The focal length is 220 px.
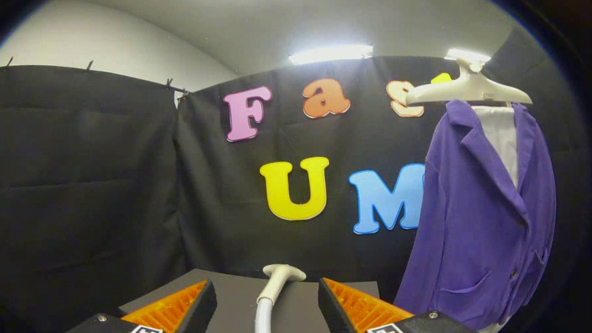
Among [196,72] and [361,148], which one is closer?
[361,148]

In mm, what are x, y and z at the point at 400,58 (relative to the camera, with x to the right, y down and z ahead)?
(620, -721, 1006)

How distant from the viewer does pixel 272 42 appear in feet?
7.839

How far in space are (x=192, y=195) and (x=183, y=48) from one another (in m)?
1.787

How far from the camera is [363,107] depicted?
0.983 m

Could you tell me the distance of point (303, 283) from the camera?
432mm

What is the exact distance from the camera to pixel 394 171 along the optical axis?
0.899m

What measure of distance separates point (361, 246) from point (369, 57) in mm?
1116

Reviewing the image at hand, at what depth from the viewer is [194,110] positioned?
106.3 cm

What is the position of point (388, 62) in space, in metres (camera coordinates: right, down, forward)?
(0.530, -0.668, 1.008)

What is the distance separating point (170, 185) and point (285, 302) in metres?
0.866

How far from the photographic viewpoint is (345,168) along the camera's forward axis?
3.143ft

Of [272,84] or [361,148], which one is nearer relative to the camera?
[361,148]

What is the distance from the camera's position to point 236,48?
2.306 m

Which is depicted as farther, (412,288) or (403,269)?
(403,269)

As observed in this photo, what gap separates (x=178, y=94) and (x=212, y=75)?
118.6cm

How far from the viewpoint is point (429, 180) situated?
1.142ft
